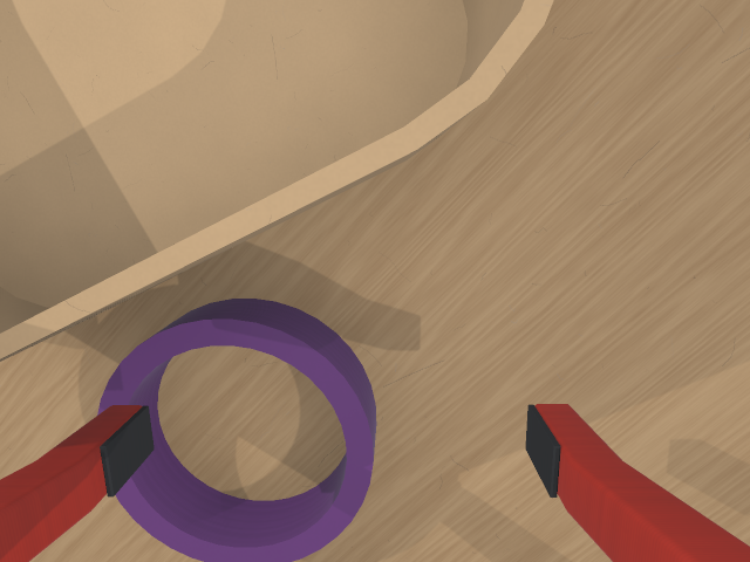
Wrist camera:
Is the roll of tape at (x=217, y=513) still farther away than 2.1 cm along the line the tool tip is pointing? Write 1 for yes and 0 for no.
1
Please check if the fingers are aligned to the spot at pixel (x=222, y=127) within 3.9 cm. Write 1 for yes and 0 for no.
0
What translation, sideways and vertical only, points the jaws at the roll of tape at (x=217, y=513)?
5.1 cm left, then 5.9 cm down.
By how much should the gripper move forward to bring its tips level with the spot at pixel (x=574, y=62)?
About 4.4 cm.
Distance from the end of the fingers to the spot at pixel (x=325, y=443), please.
About 6.1 cm.
